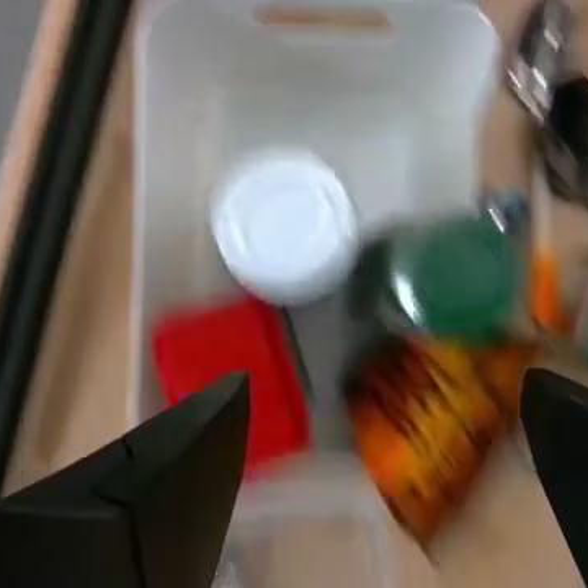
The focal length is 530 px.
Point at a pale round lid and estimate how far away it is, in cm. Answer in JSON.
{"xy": [286, 234], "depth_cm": 16.6}
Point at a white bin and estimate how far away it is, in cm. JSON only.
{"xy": [358, 84], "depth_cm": 28.1}
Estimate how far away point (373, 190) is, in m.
0.282
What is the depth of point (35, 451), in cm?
27.1
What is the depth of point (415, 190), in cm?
28.2
